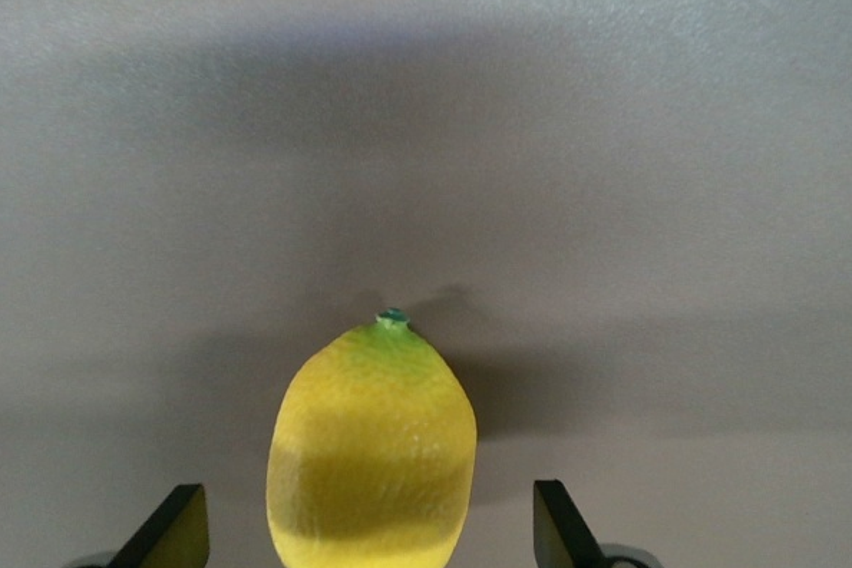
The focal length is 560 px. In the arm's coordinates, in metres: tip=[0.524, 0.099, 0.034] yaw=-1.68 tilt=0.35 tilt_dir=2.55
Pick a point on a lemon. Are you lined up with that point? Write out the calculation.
Lemon: pixel (372, 475)
Spot straight below the gripper: (371, 489)
Gap right in the image: about 0.005 m
Gap up in the image: about 0.022 m
Image right, in the arm's axes = (cos(yaw), sin(yaw)) = (cos(-1.68), sin(-1.68)) = (-0.109, -0.994)
Image up, in the arm's axes = (-sin(yaw), cos(yaw)) = (0.994, -0.109)
Move = gap right * image right + gap up * image up = 0.005 * (-0.109, -0.994) + 0.022 * (0.994, -0.109) = (0.021, -0.007) m
Target = tip + move = (0.524, 0.099) + (0.021, -0.007) = (0.545, 0.092) m
Distance to move = sqrt(0.021^2 + (-0.007)^2) = 0.022 m
Lined up (within 0.02 m)? 0.022 >= 0.02, so no
